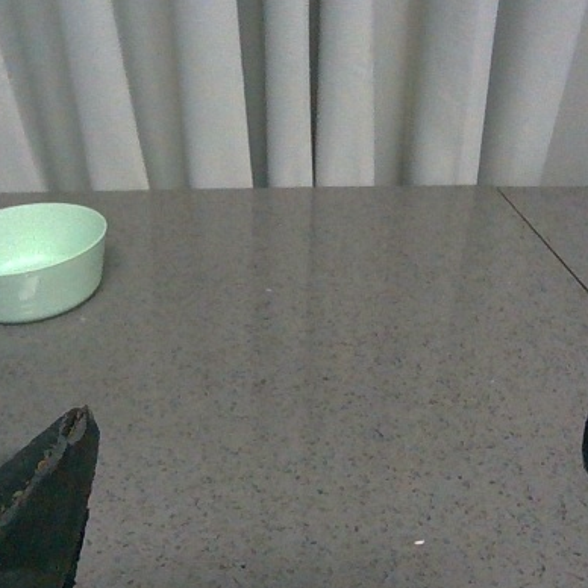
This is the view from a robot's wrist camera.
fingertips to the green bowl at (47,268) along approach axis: 0.26 m
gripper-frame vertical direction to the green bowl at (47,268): down
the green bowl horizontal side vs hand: left
